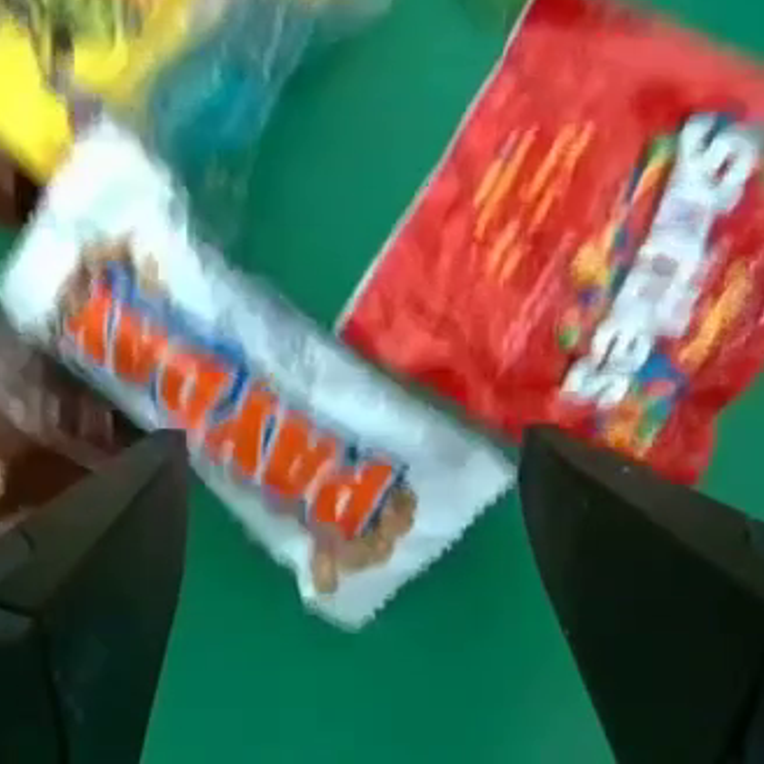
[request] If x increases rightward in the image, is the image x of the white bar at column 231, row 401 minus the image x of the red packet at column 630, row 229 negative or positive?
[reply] negative
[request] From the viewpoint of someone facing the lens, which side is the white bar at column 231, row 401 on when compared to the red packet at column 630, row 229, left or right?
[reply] right
